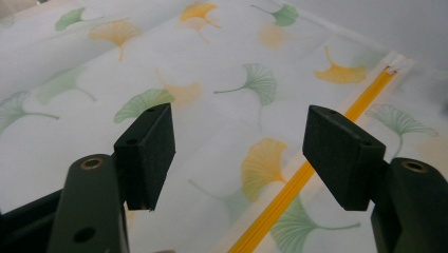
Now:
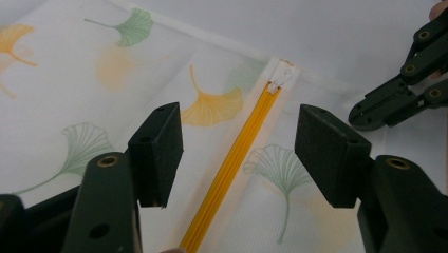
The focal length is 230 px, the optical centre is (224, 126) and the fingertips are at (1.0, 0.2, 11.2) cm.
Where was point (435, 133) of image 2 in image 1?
out of view
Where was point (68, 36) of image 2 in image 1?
[240, 14]
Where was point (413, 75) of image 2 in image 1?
out of view
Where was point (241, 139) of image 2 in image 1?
[364, 97]
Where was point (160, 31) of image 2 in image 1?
[302, 21]
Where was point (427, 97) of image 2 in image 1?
out of view
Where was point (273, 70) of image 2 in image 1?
[392, 59]
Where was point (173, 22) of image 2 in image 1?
[312, 17]
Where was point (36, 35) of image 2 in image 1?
[219, 10]
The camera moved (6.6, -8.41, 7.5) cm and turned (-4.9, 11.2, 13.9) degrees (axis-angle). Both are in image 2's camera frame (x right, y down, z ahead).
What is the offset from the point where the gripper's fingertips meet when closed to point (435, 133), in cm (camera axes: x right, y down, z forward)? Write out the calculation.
In image 1: out of view, so can't triangulate
Depth by eye ≈ 18.1 cm
Right of the camera ≈ 16.8 cm
Down from the camera ≈ 0.5 cm
From the fingertips = (right, down, depth) − fingertips = (16.8, 0.5, 18.1) − (1.0, 0.2, 11.2) = (15.8, 0.3, 6.9) cm
Is that point where the fingertips would close? no
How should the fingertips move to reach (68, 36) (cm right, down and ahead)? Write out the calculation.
In image 1: (240, 14)
Lens distortion: small
Corrected for the turn = (240, 14) rotated by (4.9, -11.2, -13.9) degrees = (163, -9)
Parallax in x = 163 − 68 = 95 px
Pixels from centre = 163 − 224 = -61 px
Depth = (focal length × move right − pixels from centre × move ahead) / parallax = (230 × 6.6 − (-61) × 7.5) / 95 = (1518 − (-457.5)) / 95 = 1975.5 / 95 = 20.8 cm
Right of the camera ≈ -14.3 cm
Down from the camera ≈ -8.3 cm
From the fingertips = (right, down, depth) − fingertips = (-14.3, -8.3, 20.8) − (1.0, 0.2, 11.2) = (-15.3, -8.5, 9.6) cm
Is that point where the fingertips would close? no
